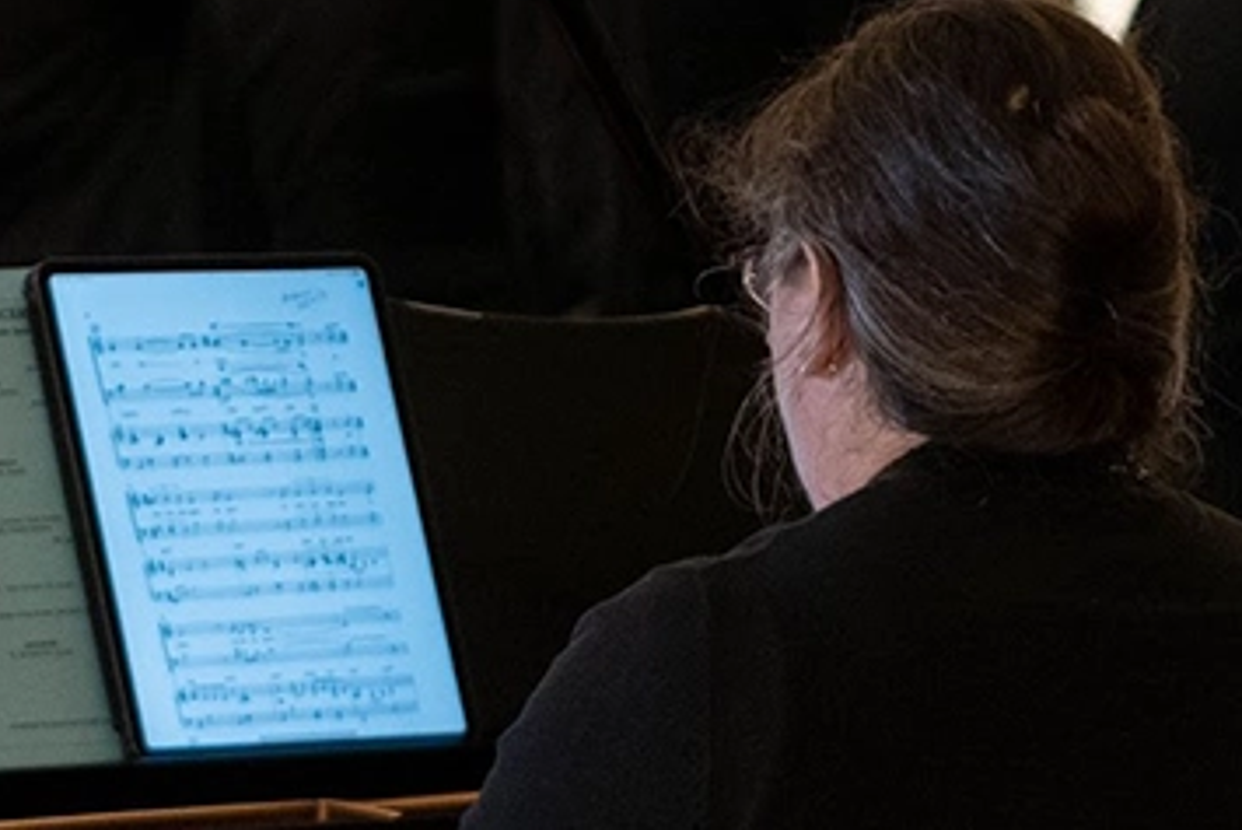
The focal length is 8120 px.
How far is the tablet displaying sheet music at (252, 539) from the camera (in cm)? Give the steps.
Edge pixels: (199, 264), (302, 752)
Actual size: about 28.3 cm
Apparent size = sqrt((302 - 199)^2 + (752 - 264)^2) = 499 px
Depth = focal length * actual size / apparent size = 8120 * 28.3 / 499 = 460.5 cm
